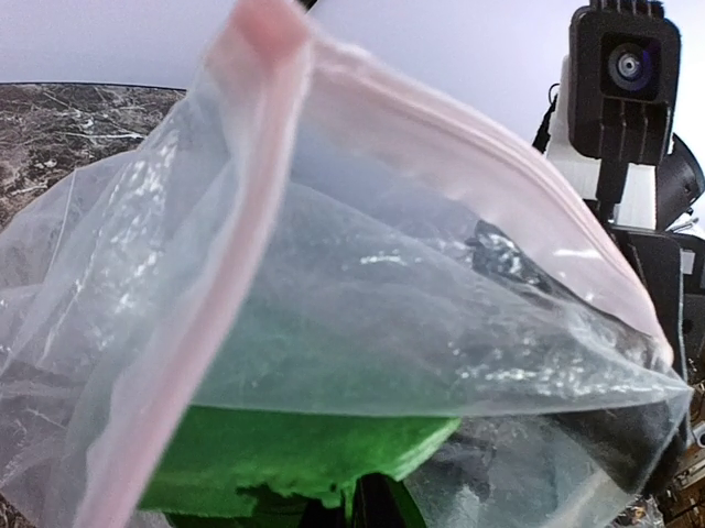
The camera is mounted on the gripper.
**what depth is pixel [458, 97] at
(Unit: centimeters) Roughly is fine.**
From where the picture was taken, pixel [458, 97] is about 62 cm away.

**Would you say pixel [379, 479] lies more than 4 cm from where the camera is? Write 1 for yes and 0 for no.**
1

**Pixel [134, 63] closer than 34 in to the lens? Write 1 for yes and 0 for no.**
1

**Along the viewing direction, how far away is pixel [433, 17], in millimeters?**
Relative to the camera, pixel [433, 17] sits at a depth of 595 mm.

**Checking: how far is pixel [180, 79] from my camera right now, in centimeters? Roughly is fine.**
Seen from the camera, pixel [180, 79] lies at a depth of 62 cm.

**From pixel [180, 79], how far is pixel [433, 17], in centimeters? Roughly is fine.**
Taking depth into account, pixel [180, 79] and pixel [433, 17] are 50 cm apart.

